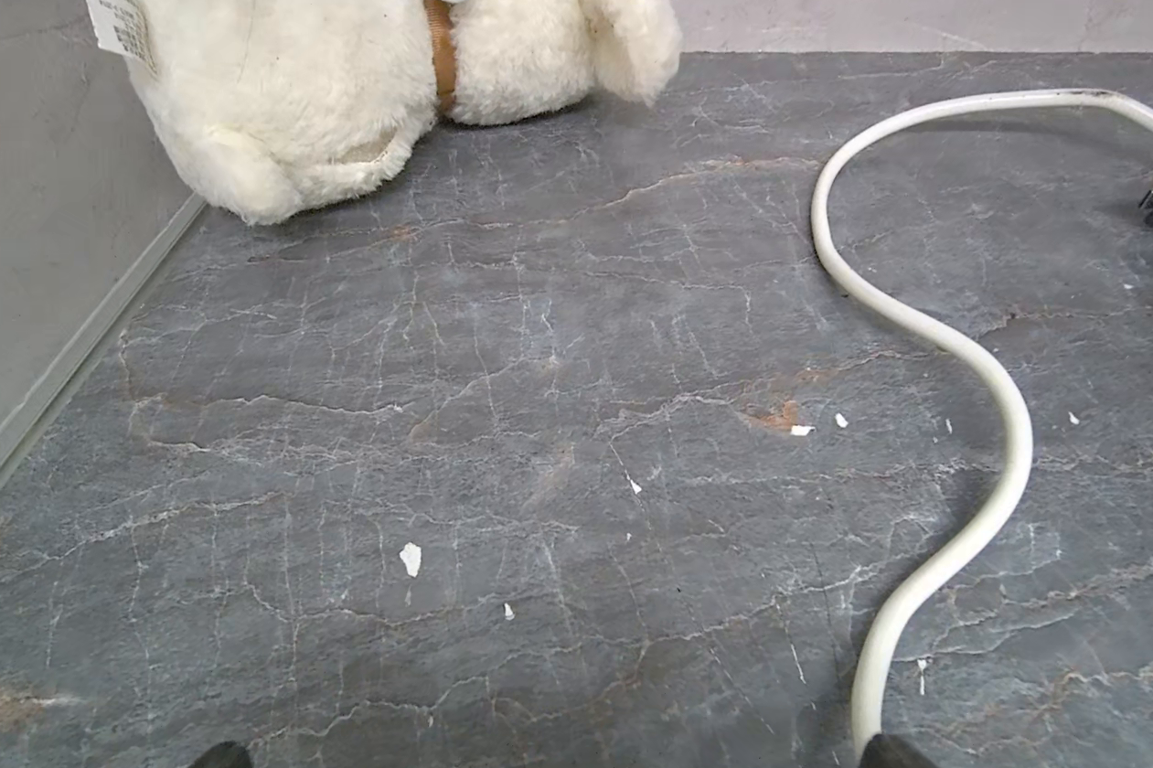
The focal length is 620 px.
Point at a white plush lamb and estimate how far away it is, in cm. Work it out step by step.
Pixel: (361, 58)
Opposite edges: (128, 70), (677, 70)
Apparent size = 677 - 128 = 549 px
True size ~ 21.0 cm
Distance = focal length * true size / apparent size = 620 * 21.0 / 549 = 23.7 cm
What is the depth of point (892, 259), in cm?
24.9
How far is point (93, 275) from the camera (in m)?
0.332
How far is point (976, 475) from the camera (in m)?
0.188
